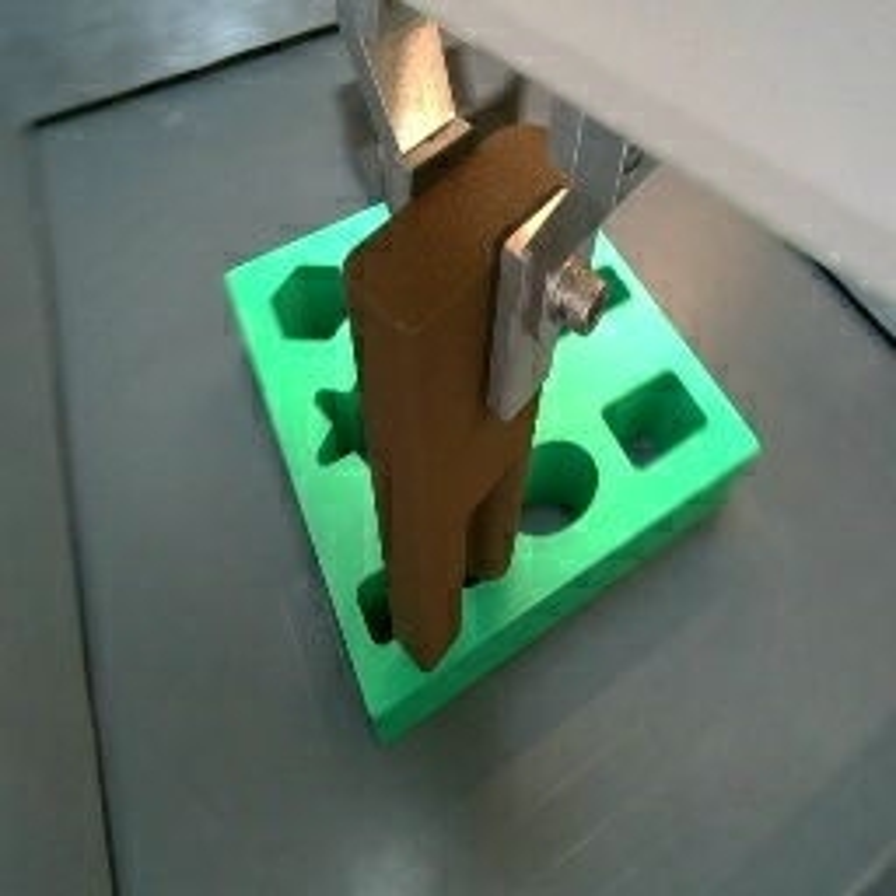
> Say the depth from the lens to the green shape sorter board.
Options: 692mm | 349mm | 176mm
349mm
